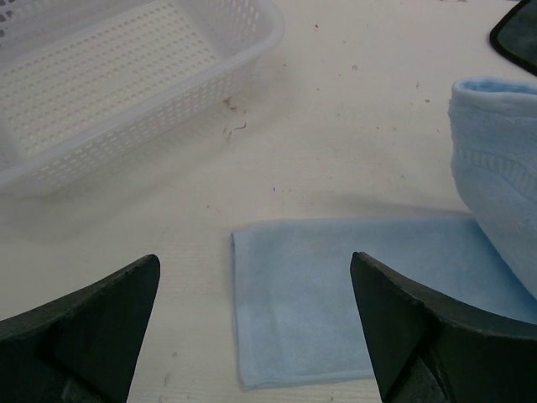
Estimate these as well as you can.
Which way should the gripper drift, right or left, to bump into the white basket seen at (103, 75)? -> Left.
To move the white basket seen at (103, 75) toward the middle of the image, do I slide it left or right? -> Right.
